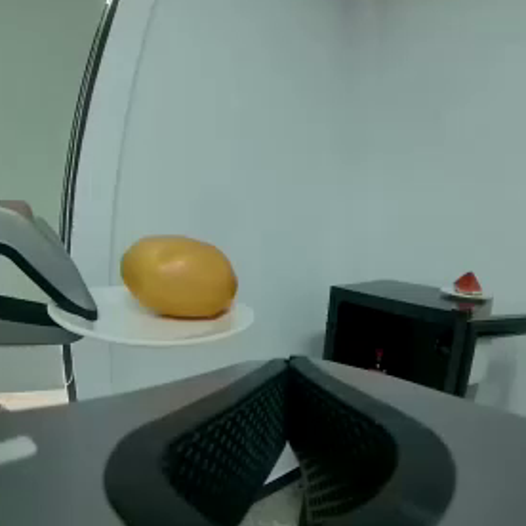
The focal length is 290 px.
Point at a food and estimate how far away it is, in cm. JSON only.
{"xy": [176, 277], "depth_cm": 18.9}
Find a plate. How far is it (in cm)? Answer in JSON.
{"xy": [157, 324], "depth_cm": 18.6}
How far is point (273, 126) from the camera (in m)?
1.001
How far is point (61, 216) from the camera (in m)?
0.599
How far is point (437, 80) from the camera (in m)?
1.062
